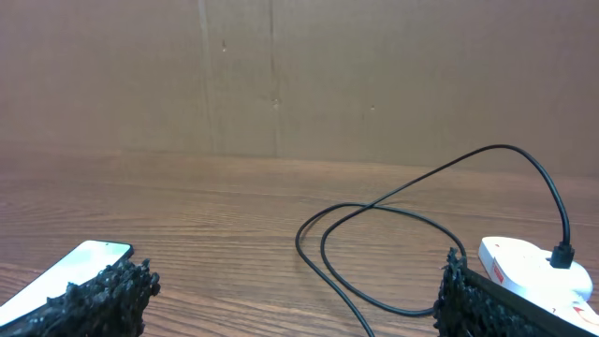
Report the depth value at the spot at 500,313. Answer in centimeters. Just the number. 6.9
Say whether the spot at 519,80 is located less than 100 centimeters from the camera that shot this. Yes.
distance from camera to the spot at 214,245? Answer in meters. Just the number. 0.398
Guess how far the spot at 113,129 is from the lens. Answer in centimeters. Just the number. 71.5
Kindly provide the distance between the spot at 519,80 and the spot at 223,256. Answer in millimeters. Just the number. 562
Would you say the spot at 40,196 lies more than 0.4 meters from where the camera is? Yes.
